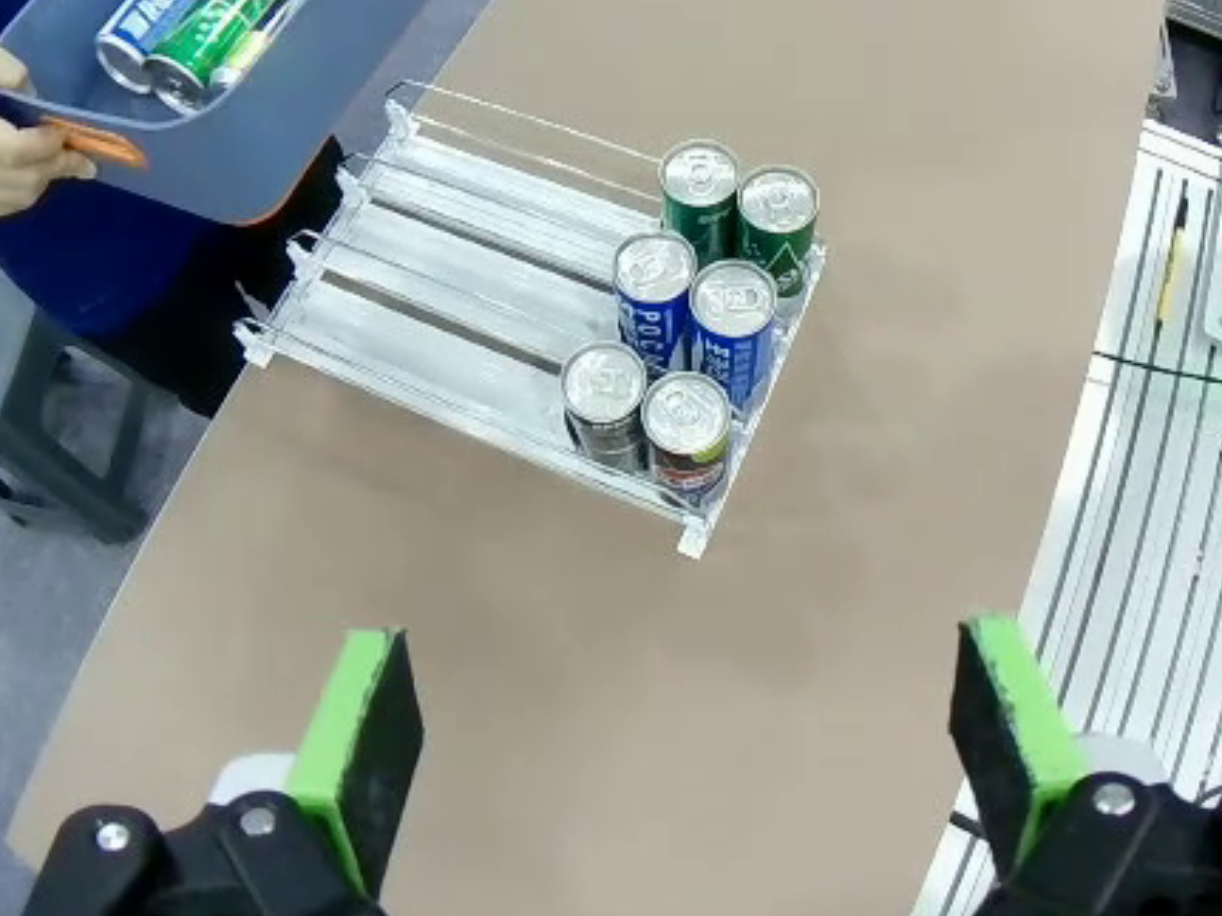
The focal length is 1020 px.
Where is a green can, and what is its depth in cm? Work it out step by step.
Position in the image: (781, 202)
Endpoints: (741, 233), (812, 233)
Apparent span = 812 - 741 = 71 px
True span ≈ 4.4 cm
Distance = focal length · true span / apparent span = 1020 · 4.4 / 71 = 63.2 cm
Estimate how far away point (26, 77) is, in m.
0.485
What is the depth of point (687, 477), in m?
0.625
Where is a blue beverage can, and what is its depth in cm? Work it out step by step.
Position in the image: (730, 299)
Endpoints: (696, 337), (772, 337)
Apparent span = 772 - 696 = 76 px
True span ≈ 4.5 cm
Distance = focal length · true span / apparent span = 1020 · 4.5 / 76 = 60.4 cm
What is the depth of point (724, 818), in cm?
59.8
